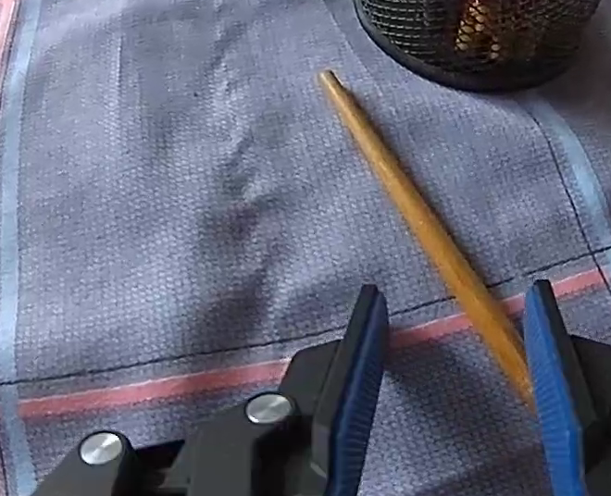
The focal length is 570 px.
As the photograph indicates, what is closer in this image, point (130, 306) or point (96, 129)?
point (130, 306)

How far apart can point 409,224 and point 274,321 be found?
0.138 ft

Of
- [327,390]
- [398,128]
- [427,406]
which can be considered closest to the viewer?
[327,390]

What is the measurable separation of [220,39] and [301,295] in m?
0.087

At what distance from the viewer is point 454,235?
5.61 inches

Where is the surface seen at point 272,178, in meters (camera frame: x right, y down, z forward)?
(-0.009, -0.018, 0.152)

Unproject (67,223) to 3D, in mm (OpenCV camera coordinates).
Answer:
(-67, -4, 149)

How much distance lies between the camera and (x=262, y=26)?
0.569ft

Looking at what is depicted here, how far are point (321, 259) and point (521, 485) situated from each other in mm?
72

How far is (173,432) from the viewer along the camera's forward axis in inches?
4.94

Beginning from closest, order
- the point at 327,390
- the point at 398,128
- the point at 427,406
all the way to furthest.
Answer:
1. the point at 327,390
2. the point at 427,406
3. the point at 398,128

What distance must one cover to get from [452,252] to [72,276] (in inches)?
3.88

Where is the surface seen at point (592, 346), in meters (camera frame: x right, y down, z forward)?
(0.049, 0.019, 0.091)

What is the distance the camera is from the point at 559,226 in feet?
0.465

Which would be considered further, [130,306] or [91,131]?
[91,131]

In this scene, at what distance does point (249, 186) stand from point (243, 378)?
0.050 m

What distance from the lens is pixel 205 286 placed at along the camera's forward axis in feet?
0.457

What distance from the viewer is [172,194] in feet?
0.491

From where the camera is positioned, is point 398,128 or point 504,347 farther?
point 398,128

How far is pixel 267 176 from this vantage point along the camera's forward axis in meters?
0.152

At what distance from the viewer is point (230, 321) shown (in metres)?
0.136

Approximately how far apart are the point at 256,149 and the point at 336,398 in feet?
0.278

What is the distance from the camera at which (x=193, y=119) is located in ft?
0.527
